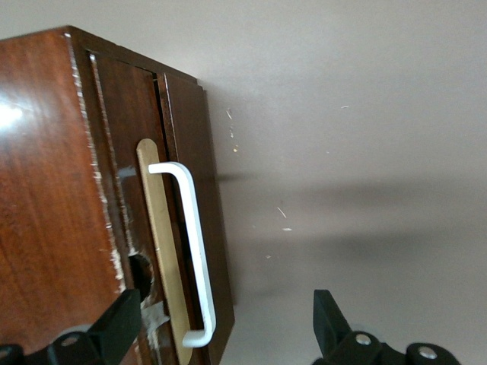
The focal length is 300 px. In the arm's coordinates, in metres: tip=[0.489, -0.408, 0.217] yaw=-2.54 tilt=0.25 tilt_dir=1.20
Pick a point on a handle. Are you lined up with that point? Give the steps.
Handle: at (195, 338)
Where the gripper would land: (273, 194)
Gap right in the image ≈ -0.048 m
Gap up in the image ≈ -0.086 m
Image right, in the arm's axes = (cos(yaw), sin(yaw)) = (cos(-2.54), sin(-2.54)) = (-0.824, -0.566)
Image up, in the arm's axes = (-sin(yaw), cos(yaw)) = (0.566, -0.824)
Move = gap right × image right + gap up × image up = -0.048 × (-0.824, -0.566) + (-0.086) × (0.566, -0.824) = (-0.009, 0.098) m
Goal = tip + move = (0.489, -0.408) + (-0.009, 0.098) = (0.480, -0.310) m
Length of the move = √((-0.009)² + 0.098²) = 0.098 m
Lined up (within 0.02 m)? 0.098 ≥ 0.02, so no
